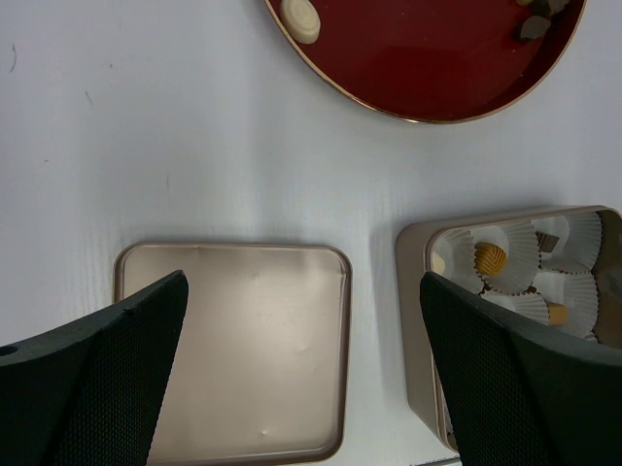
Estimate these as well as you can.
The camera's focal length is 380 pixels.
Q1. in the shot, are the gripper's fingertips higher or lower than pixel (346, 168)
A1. lower

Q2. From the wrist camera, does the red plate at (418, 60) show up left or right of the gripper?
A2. right

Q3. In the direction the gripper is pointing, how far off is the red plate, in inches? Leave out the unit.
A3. 9.5

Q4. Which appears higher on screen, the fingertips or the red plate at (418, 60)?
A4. the red plate at (418, 60)

